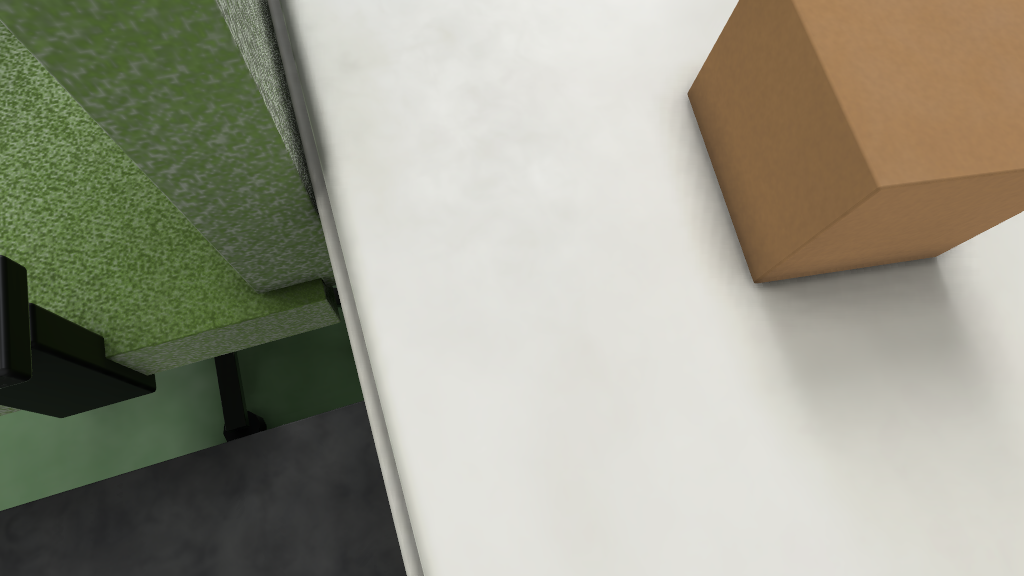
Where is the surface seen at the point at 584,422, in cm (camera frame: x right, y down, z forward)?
(4.9, 9.1, 38.2)

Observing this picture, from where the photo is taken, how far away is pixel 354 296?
413mm

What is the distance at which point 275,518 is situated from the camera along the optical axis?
0.579m

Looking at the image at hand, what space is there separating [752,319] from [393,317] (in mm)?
263

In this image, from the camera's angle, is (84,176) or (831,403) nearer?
(831,403)

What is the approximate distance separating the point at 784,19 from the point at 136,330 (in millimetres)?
612

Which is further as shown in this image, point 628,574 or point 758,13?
point 758,13

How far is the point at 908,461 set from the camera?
393mm

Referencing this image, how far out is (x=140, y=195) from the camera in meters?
0.606

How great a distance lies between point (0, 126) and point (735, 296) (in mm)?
776

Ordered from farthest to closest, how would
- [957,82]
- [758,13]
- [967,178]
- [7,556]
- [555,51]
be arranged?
1. [7,556]
2. [555,51]
3. [758,13]
4. [957,82]
5. [967,178]

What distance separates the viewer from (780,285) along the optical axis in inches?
17.04

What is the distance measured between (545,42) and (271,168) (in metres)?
0.257

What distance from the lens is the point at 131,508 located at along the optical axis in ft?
1.871

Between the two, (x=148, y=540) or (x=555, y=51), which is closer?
(x=555, y=51)

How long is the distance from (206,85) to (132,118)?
1.90 inches

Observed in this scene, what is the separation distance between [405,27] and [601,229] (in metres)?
0.248

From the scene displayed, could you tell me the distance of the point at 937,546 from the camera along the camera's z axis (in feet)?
1.226

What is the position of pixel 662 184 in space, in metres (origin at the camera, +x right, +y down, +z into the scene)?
(0.121, -0.083, 0.456)

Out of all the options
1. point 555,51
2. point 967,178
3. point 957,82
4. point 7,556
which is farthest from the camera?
point 7,556

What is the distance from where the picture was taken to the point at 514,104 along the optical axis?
471 millimetres

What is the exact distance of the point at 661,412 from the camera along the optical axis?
15.33 inches

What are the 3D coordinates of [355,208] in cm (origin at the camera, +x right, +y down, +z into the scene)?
(-11.7, -6.0, 42.4)
